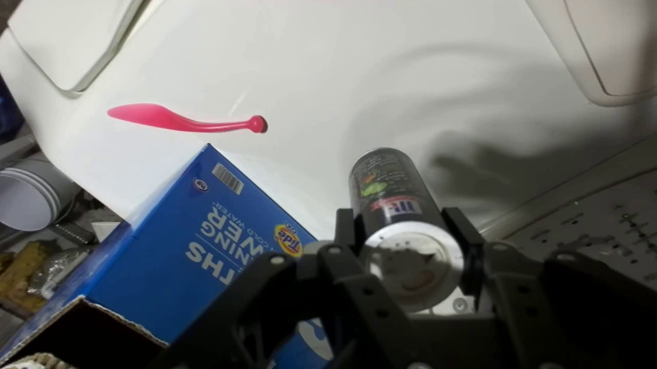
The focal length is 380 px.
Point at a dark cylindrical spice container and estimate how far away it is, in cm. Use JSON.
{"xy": [388, 179], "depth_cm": 17.2}
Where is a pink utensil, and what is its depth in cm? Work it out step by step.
Position in the image: (179, 118)
Endpoints: (108, 111), (267, 128)
Size in the image = √((267 - 108)² + (128 - 111)²) = 160 px
Actual size ≈ 19.4 cm
Distance from the camera = focal length · actual size / size in the image = 380 · 19.4 / 160 = 46.1 cm
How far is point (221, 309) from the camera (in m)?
0.097
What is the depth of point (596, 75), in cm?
37.1
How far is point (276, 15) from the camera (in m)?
0.373
